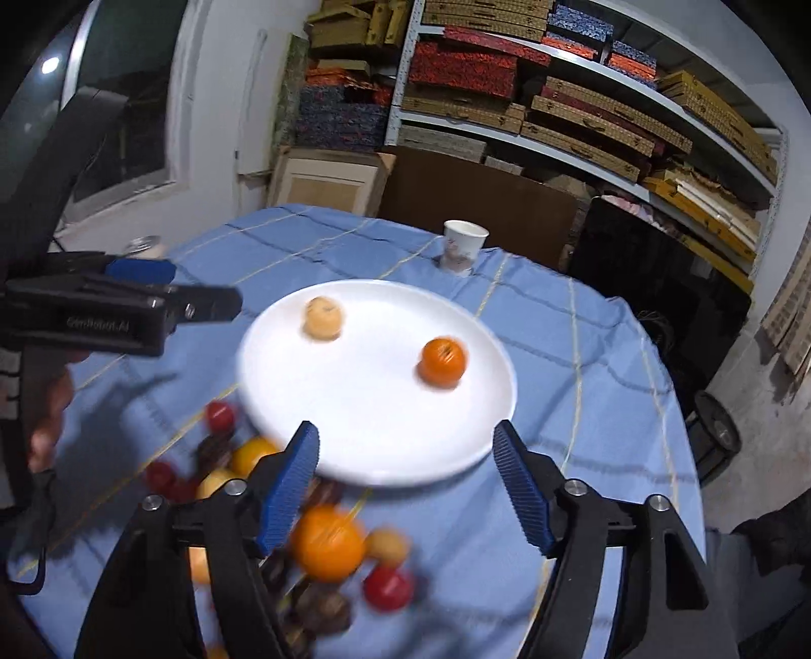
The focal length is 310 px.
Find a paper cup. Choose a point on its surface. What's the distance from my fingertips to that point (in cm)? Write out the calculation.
Where the fingertips would meet: at (410, 431), depth ≈ 12.9 cm
Paper cup: at (463, 236), depth ≈ 47.6 cm
Forward = object depth - fingertip depth = 47.6 - 12.9 = 34.7 cm
Right of the fingertips ≈ 8.8 cm
Down from the fingertips ≈ -21.1 cm
Total distance = sqrt(forward^2 + right^2 + down^2) = sqrt(34.7^2 + 8.8^2 + (-21.1)^2) = 41.6 cm
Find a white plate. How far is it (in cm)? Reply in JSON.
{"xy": [390, 429], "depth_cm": 25.6}
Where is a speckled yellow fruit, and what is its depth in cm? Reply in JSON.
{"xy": [212, 479], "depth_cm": 15.8}
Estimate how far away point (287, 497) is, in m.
0.080
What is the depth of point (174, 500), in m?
0.150
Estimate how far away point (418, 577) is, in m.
0.166
